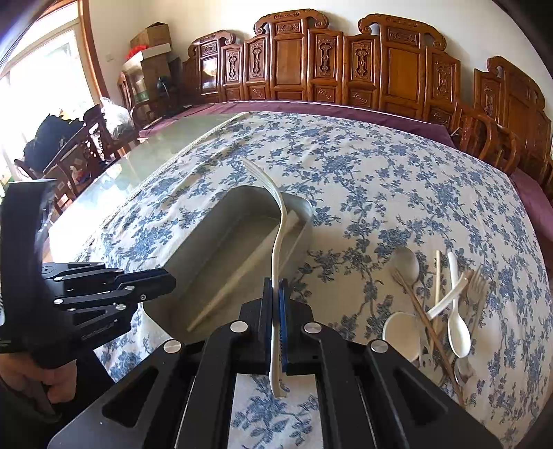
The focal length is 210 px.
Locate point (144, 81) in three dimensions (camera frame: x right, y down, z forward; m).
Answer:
(-1.117, -1.302, 1.218)

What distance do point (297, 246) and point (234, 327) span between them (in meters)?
0.15

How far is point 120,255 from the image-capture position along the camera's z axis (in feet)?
0.96

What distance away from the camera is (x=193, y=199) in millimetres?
377

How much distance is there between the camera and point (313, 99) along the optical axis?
1.13 metres

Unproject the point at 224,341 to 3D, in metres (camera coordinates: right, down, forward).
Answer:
(-0.019, 0.040, 0.070)

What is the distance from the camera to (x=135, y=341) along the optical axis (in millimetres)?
204

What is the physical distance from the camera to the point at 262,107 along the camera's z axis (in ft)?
3.64

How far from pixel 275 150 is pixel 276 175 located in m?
0.11

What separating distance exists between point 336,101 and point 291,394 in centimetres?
135.4

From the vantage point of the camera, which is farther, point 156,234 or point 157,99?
point 157,99

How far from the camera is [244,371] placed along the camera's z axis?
6.6 cm

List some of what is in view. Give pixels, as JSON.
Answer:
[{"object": "white plastic fork", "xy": [278, 242]}]

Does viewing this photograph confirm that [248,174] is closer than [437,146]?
Yes

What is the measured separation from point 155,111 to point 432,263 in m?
1.98

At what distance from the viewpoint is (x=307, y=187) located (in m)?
0.36

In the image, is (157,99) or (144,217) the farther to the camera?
(157,99)

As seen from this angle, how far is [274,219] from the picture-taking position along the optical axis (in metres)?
0.31
